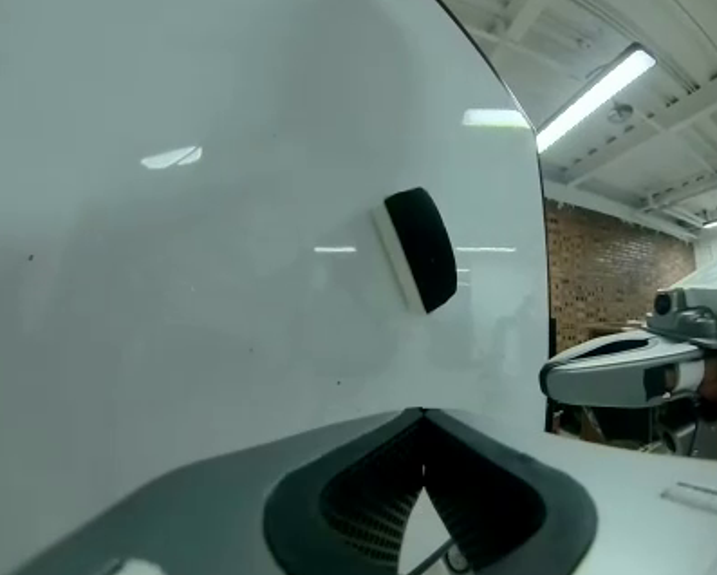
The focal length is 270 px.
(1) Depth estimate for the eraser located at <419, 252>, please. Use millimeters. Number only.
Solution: 242
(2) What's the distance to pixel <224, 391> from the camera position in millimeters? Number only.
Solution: 166
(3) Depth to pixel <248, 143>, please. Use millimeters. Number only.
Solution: 182
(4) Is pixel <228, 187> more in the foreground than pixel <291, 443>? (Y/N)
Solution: N
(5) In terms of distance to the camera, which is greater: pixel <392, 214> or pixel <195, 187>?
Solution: pixel <392, 214>
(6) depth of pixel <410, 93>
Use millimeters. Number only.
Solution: 294
